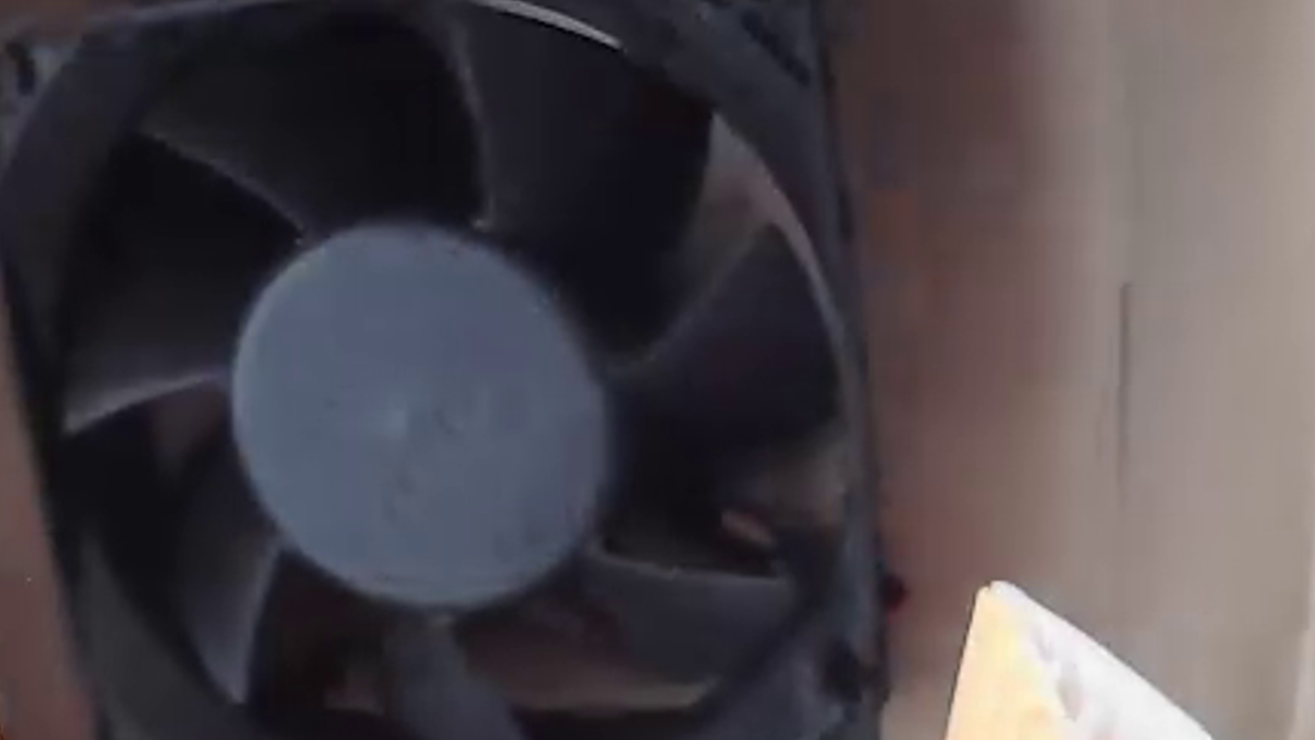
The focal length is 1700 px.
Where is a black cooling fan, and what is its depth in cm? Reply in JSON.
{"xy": [432, 304], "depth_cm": 18.0}
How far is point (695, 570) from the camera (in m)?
0.185
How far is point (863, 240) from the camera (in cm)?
19.4
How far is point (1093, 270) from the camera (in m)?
0.187
